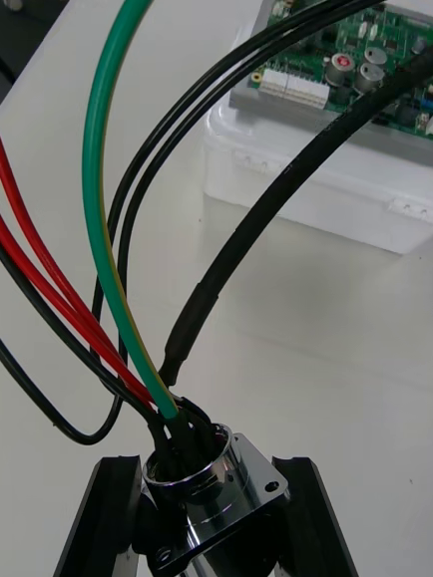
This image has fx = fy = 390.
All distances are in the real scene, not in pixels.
straight-line distance point <302, 403> to point <267, 354>: 0.053 m
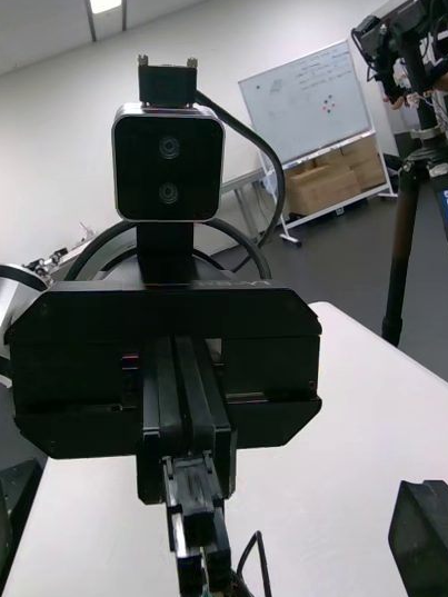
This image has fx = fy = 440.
straight-line distance point <261, 288> to point <140, 2>: 4.846 m
